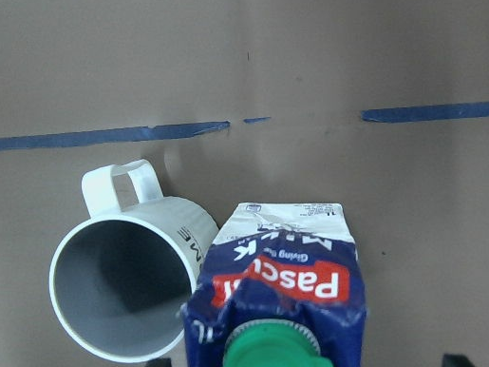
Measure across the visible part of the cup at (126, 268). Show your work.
Physical span ≈ 12.1 cm
Edges: (97, 356), (157, 179)
Apparent span = sqrt((157 - 97)^2 + (356 - 179)^2) = 187 px
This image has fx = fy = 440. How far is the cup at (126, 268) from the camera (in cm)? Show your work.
Depth = focal length * physical span / apparent span = 440 * 12.1 / 187 = 28.5 cm
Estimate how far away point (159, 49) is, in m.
0.30
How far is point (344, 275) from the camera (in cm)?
16.5
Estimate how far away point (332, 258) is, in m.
0.18
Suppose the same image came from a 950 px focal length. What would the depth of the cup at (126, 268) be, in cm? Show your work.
Depth = focal length * physical span / apparent span = 950 * 12.1 / 187 = 61.5 cm
